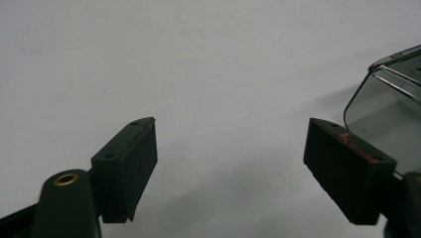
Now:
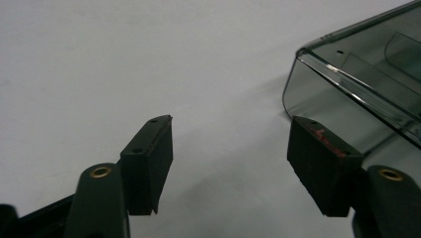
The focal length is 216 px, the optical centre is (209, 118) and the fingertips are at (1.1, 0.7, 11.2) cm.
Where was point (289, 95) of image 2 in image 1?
[352, 110]
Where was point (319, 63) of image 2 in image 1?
[399, 80]
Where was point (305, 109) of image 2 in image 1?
[368, 124]
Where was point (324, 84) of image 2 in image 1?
[401, 100]
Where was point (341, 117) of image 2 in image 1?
[408, 135]
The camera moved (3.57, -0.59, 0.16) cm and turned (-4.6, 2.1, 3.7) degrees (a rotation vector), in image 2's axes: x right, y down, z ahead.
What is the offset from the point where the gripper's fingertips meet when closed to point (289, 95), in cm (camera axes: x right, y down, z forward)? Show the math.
Same point in image 1: (352, 110)
Lens distortion: small
Without the rotation = (352, 110) rotated by (4.6, -2.1, -3.7) degrees = (341, 84)
Disparity in x = 341 - 289 = 52 px
Pixels from centre = 341 - 209 = 132 px
Depth = (focal length * move right - pixels from centre * move ahead) / disparity = (216 * 3.57 - 132 * 0.16) / 52 = (771.12 - 21.12) / 52 = 750 / 52 = 14.4 cm
Right of the camera = (x - centre x) * depth / focal length = (289 - 209) * 14.4 / 216 = 5.3 cm
Down from the camera = (y - centre y) * depth / focal length = (95 - 118) * 14.4 / 216 = -1.5 cm
From the fingertips = (right, down, depth) - fingertips = (5.3, -1.5, 14.4) - (1.1, 0.7, 11.2) = (4.2, -2.2, 3.2) cm
If I closed now, would that point be between the fingertips? no
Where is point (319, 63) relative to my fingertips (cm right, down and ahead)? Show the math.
Same point in image 1: (399, 80)
Lens distortion: small
Without the rotation = (399, 80) rotated by (4.6, -2.1, -3.7) degrees = (386, 51)
Disparity in x = 386 - 319 = 67 px
Pixels from centre = 386 - 209 = 177 px
Depth = (focal length * move right - pixels from centre * move ahead) / disparity = (216 * 3.57 - 177 * 0.16) / 67 = (771.12 - 28.32) / 67 = 742.8 / 67 = 11.1 cm
Right of the camera = (x - centre x) * depth / focal length = (319 - 209) * 11.1 / 216 = 5.7 cm
Down from the camera = (y - centre y) * depth / focal length = (63 - 118) * 11.1 / 216 = -2.8 cm
From the fingertips = (right, down, depth) - fingertips = (5.7, -2.8, 11.1) - (1.1, 0.7, 11.2) = (4.6, -3.5, -0.1) cm
If I closed now, would that point be between the fingertips? no
